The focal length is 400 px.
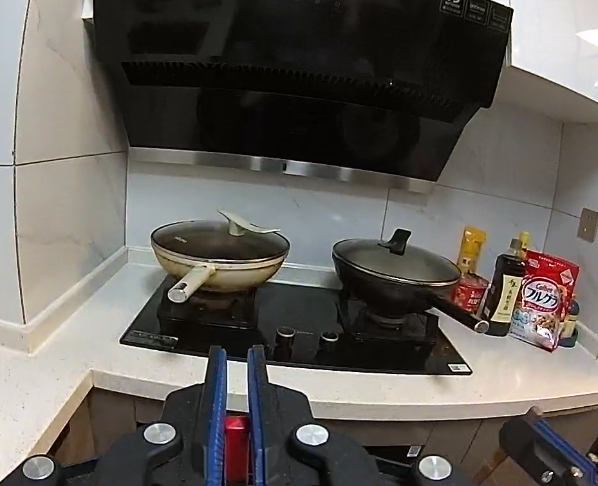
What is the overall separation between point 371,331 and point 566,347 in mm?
654

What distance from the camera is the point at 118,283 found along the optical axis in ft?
3.270

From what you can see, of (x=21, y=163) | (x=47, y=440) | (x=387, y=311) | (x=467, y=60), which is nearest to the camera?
(x=47, y=440)

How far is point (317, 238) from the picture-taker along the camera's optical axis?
1.203 m

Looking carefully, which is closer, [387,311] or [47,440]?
[47,440]

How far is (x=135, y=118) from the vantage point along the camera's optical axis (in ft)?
3.120

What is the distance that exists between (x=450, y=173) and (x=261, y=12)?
0.768m

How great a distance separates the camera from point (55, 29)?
0.564 m

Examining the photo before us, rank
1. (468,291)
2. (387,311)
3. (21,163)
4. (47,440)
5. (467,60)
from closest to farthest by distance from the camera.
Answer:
(47,440)
(21,163)
(467,60)
(387,311)
(468,291)

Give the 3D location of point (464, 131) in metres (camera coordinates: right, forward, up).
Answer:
(0.533, 1.147, 0.348)

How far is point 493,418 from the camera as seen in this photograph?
720 mm

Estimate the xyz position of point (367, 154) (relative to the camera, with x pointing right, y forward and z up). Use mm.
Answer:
(189, 1050, 237)

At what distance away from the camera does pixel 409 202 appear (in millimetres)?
1192

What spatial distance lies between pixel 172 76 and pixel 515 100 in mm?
1000

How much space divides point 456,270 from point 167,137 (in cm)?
81.9

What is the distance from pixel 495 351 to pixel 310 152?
2.360 feet

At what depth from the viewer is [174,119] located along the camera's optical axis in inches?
37.81

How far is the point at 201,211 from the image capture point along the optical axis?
3.799 ft

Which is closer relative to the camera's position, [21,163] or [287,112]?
[21,163]

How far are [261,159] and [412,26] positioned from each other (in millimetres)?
543

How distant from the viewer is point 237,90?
2.975ft

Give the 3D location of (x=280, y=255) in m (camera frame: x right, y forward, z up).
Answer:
(-0.039, 0.867, -0.027)

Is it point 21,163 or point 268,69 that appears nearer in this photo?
point 21,163
